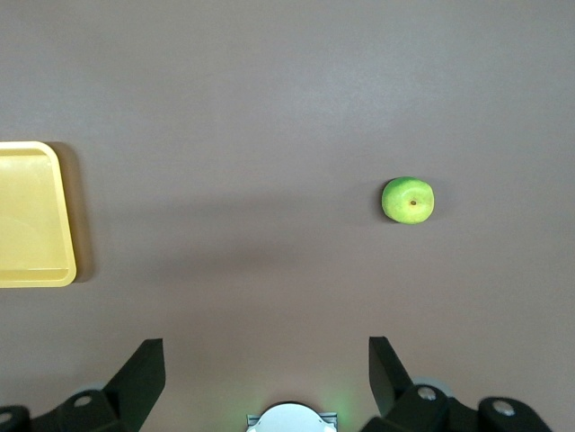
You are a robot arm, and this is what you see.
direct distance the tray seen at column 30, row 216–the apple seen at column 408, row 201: 67.9 cm
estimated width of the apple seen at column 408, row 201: 8.3 cm
